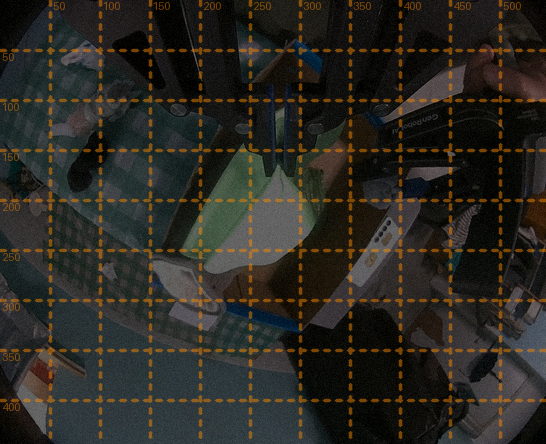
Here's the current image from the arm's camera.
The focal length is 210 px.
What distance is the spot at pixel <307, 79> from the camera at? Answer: I'd say 22.2 centimeters.
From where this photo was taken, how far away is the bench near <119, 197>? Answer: Close to 24.9 centimeters.
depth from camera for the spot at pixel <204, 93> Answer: 6.5 centimeters from the camera.
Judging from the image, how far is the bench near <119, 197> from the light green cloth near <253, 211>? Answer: I get 26.2 centimeters.
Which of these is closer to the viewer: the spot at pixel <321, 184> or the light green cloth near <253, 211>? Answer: Should be the light green cloth near <253, 211>.
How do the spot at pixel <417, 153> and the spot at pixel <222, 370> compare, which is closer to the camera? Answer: The spot at pixel <417, 153> sits closer.
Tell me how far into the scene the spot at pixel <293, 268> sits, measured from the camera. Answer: It's roughly 37.7 centimeters from the lens.
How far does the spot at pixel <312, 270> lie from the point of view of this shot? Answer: 33.7 centimeters or so.
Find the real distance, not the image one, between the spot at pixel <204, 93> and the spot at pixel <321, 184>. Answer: It's about 26.9 centimeters.
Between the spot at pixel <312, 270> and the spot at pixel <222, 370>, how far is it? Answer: 78.2 centimeters
